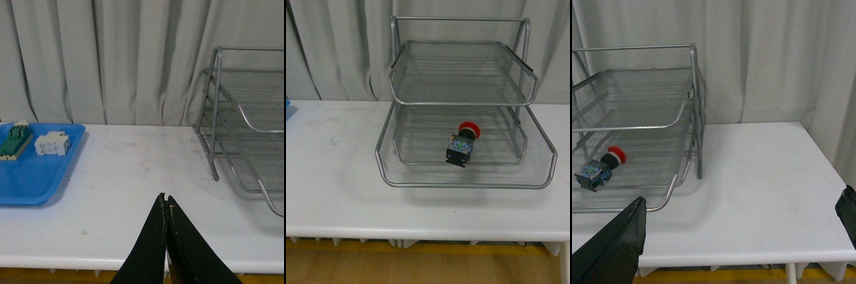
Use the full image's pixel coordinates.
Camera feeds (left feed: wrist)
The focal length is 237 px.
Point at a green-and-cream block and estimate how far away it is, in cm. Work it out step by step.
Position in the image: (14, 140)
Edges: (1, 160), (28, 124)
Size in the image = sqrt((28 - 1)^2 + (160 - 124)^2) = 45 px
Physical size: about 12.2 cm
Depth = focal length * physical size / size in the image = 237 * 12.2 / 45 = 64.3 cm
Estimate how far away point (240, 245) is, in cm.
38.2
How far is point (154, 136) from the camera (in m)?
0.705
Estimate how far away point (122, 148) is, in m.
0.648
